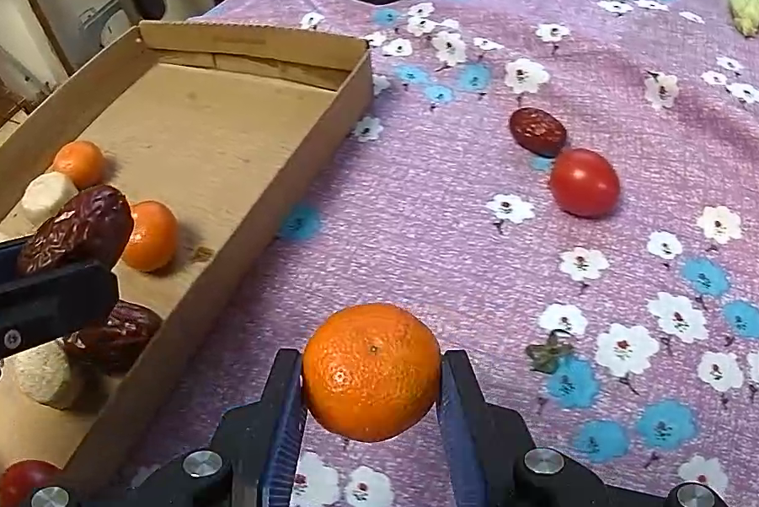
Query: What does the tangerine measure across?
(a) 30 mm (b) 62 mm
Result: a
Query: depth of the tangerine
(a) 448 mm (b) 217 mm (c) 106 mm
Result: c
